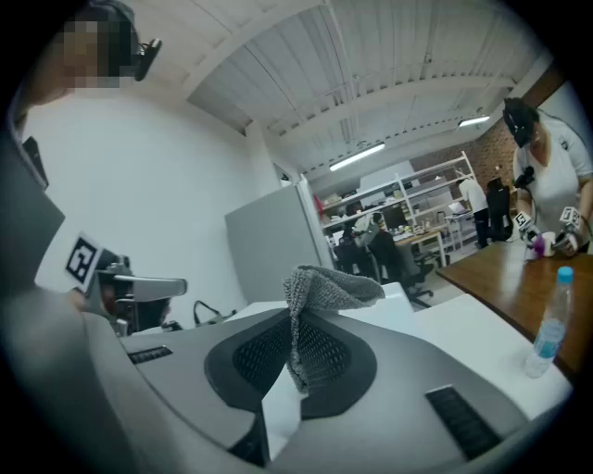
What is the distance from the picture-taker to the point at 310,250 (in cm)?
82.2

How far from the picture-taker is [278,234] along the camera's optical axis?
0.885 metres

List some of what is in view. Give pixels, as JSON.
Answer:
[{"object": "cloth", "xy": [329, 285]}]

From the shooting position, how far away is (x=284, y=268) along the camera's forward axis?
0.877 meters

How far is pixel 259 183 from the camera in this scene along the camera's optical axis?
1.769m

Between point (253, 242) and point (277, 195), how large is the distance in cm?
35.3

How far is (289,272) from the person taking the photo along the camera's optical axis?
86.4cm

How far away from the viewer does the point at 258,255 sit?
93.3 cm

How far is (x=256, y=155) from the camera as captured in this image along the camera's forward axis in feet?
5.889

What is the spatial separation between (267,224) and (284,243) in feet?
0.561

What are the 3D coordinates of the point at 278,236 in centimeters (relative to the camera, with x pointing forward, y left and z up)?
(88.5, 10.3, -0.4)

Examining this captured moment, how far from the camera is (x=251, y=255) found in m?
0.951

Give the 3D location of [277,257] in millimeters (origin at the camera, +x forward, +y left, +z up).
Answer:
(892, 110, -141)
